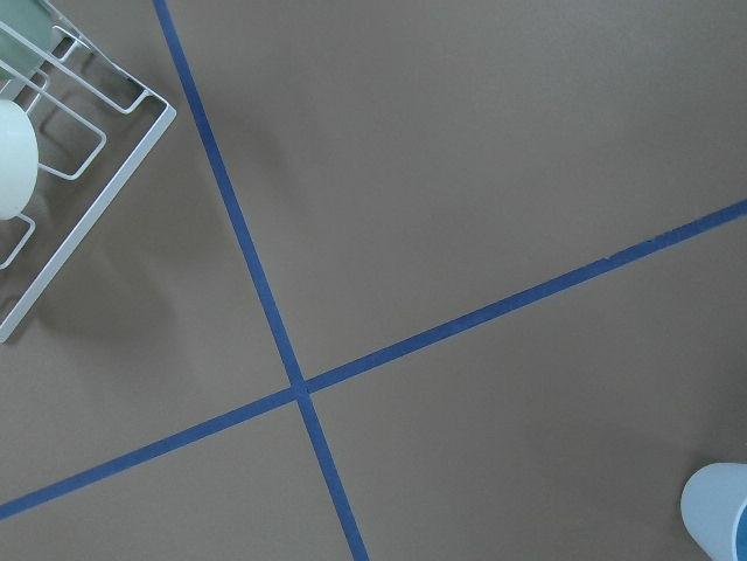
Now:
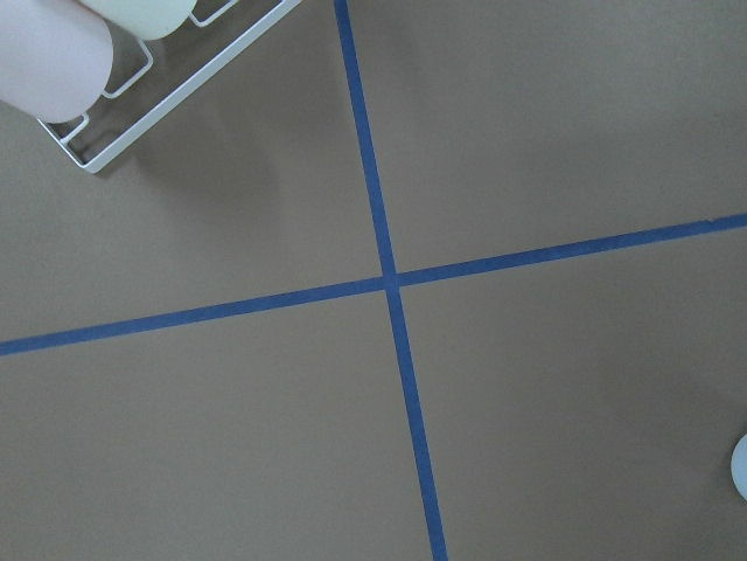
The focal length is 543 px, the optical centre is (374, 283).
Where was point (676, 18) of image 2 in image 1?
[531, 60]
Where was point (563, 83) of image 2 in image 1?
[431, 153]
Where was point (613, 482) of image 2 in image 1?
[563, 551]
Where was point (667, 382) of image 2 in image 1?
[597, 436]
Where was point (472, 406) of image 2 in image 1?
[404, 500]
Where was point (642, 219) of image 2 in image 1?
[537, 272]
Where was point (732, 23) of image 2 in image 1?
[590, 52]
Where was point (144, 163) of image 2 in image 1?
[46, 321]
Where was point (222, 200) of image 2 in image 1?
[124, 342]
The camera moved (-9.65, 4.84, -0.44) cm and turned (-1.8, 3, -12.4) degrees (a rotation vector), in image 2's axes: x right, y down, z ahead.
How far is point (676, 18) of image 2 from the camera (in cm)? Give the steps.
Match in image 1: (531, 60)
Lens distortion: small
Without the rotation = (531, 60) rotated by (1.8, -3, 12.4) degrees = (548, 80)
Parallax in x = 548 − 676 = -128 px
Pixels from centre = 548 − 374 = 174 px
Depth = (focal length × move right − pixels from centre × move ahead) / parallax = (543 × (-9.65) − 174 × (-0.44)) / (-128) = (-5239.95 − (-76.56)) / (-128) = -5163.39 / (-128) = 40.3 cm
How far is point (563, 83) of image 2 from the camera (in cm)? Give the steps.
Match in image 1: (431, 153)
Lens distortion: small
Without the rotation = (431, 153) rotated by (1.8, -3, 12.4) degrees = (431, 148)
Parallax in x = 431 − 563 = -132 px
Pixels from centre = 431 − 374 = 57 px
Depth = (focal length × move right − pixels from centre × move ahead) / parallax = (543 × (-9.65) − 57 × (-0.44)) / (-132) = (-5239.95 − (-25.08)) / (-132) = -5214.87 / (-132) = 39.5 cm
